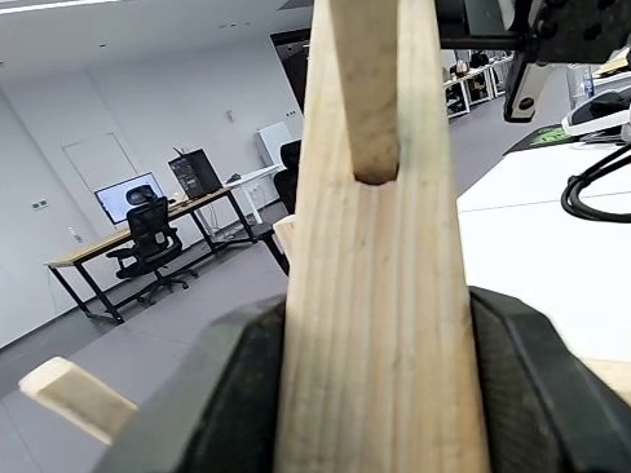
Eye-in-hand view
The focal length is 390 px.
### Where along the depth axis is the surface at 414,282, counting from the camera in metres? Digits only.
0.083

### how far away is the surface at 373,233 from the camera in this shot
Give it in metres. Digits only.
0.091

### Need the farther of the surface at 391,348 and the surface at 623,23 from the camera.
surface at 623,23

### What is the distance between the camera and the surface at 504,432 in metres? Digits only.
0.062

